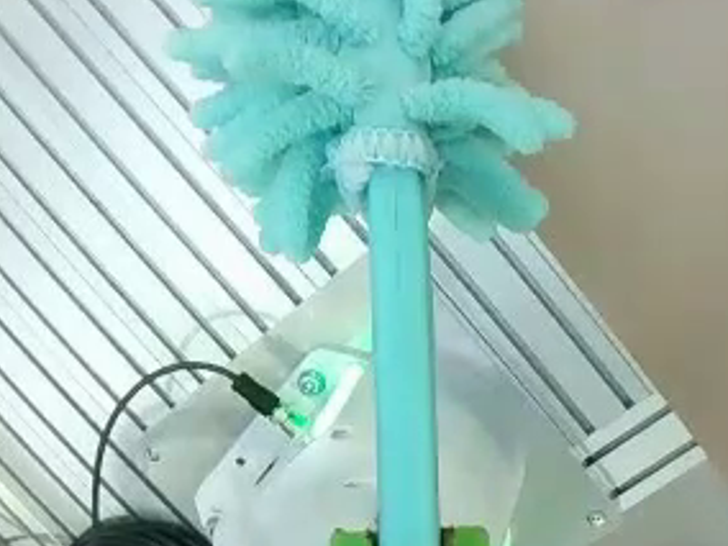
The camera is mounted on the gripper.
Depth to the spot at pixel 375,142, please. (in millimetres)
147

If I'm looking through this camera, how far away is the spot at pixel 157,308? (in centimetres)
60.2

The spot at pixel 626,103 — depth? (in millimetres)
360

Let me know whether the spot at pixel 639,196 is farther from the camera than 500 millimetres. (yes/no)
no

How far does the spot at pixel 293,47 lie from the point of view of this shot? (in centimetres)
15.3

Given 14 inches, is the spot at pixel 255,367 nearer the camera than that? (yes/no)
no

